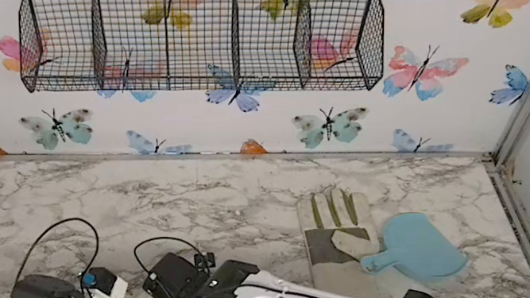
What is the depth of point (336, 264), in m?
1.059
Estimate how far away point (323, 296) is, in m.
0.603
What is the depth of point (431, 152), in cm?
126.5
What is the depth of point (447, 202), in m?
1.164
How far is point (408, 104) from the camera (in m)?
1.170
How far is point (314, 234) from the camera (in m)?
1.101
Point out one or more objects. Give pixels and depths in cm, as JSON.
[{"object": "grey white work glove", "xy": [349, 217], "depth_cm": 112.3}]
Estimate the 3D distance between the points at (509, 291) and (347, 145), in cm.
42.1
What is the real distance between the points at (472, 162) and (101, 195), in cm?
75.8
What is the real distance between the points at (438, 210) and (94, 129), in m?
0.698
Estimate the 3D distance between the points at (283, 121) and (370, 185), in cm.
21.7
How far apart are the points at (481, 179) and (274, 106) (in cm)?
44.2
